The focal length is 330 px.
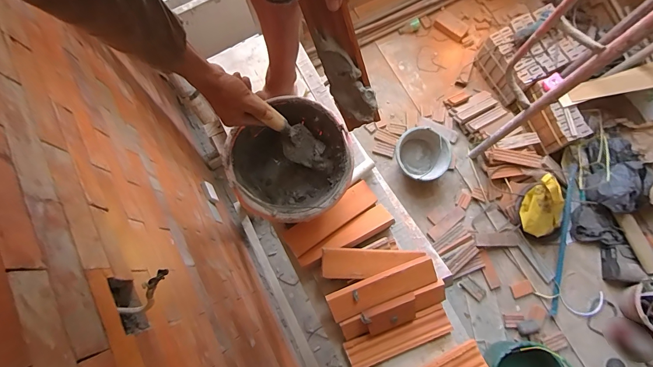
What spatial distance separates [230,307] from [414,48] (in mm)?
1769

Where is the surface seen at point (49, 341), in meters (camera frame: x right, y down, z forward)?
(-0.322, 0.183, 0.388)

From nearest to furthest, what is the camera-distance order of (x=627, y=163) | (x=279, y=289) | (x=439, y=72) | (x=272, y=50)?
1. (x=272, y=50)
2. (x=279, y=289)
3. (x=627, y=163)
4. (x=439, y=72)

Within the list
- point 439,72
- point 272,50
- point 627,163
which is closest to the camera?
point 272,50

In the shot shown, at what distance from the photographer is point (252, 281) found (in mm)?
1491

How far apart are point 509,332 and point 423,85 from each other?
1.384m

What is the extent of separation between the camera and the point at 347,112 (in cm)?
56.5

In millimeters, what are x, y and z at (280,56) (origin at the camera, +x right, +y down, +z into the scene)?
(-96, -264, 690)

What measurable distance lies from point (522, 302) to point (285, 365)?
3.859ft

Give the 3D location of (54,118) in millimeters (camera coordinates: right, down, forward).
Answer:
(-503, -120, 617)

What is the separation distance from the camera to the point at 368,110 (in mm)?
550

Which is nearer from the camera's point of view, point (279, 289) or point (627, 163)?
point (279, 289)

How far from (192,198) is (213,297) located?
1.487 feet

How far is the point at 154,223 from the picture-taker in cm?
81.8

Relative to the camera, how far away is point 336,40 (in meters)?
0.489

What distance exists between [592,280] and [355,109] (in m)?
1.800

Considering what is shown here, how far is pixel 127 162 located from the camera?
847mm

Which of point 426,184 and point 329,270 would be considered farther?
point 426,184

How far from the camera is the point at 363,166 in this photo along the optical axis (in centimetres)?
78.3

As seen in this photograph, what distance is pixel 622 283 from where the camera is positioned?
1.596 meters

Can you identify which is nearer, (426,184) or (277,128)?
(277,128)

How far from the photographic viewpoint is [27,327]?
1.214 ft

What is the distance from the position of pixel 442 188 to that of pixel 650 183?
957 mm
